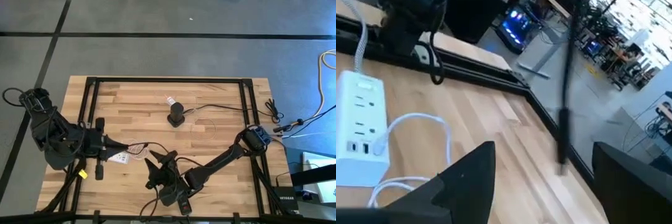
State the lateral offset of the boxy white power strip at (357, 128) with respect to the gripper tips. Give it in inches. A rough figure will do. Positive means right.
-7
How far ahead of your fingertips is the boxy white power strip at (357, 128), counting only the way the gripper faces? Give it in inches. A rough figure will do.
6
